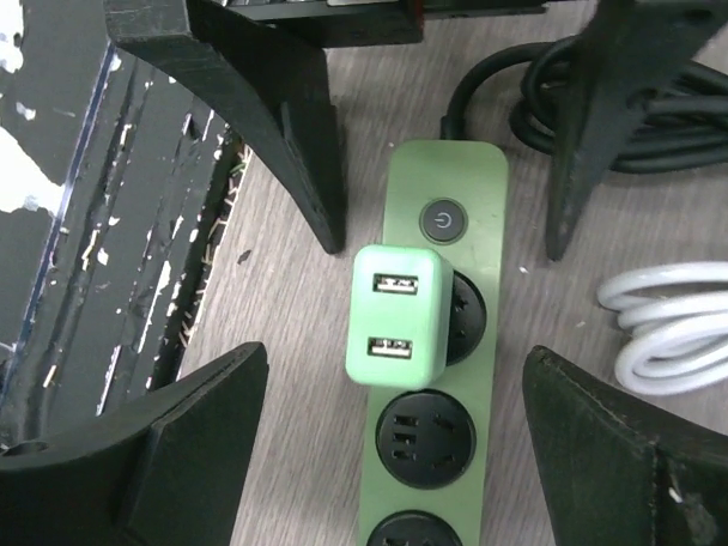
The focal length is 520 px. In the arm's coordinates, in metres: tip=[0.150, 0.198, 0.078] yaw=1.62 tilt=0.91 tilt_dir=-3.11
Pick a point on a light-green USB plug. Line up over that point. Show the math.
Light-green USB plug: pixel (401, 281)
Going straight down, the gripper lands at: (390, 356)
Error right in the picture ≈ 0.003 m
Error up in the picture ≈ 0.021 m
Picture right, in the arm's axes = (cos(yaw), sin(yaw)) = (cos(1.62), sin(1.62)) = (-0.049, 0.999)
Picture up, in the arm's axes = (-sin(yaw), cos(yaw)) = (-0.999, -0.049)
Move = error right * picture right + error up * picture up = 0.003 * (-0.049, 0.999) + 0.021 * (-0.999, -0.049) = (-0.021, 0.002) m
New position = tip + move = (0.150, 0.198) + (-0.021, 0.002) = (0.129, 0.200) m
Length of the move = sqrt((-0.021)^2 + 0.002^2) = 0.021 m
Lined up before the move (within 0.02 m)? 0.021 >= 0.02, so no
